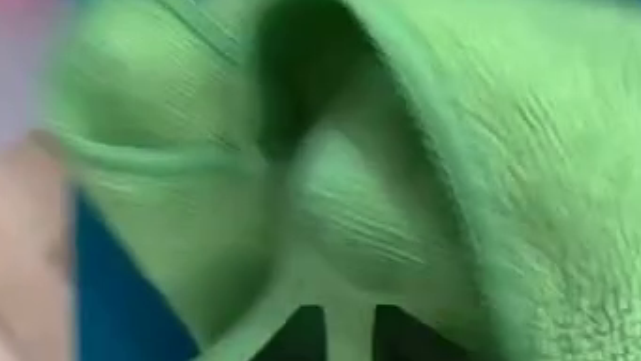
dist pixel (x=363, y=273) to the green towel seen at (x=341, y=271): 0.005 metres
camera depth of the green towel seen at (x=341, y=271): 0.112 metres
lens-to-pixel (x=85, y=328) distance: 0.182 metres
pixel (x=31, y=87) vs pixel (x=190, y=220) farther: Pixel (x=31, y=87)
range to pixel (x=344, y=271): 0.111 metres
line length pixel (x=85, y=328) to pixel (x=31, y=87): 0.113 metres
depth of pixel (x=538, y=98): 0.095 metres
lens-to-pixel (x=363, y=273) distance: 0.109 metres
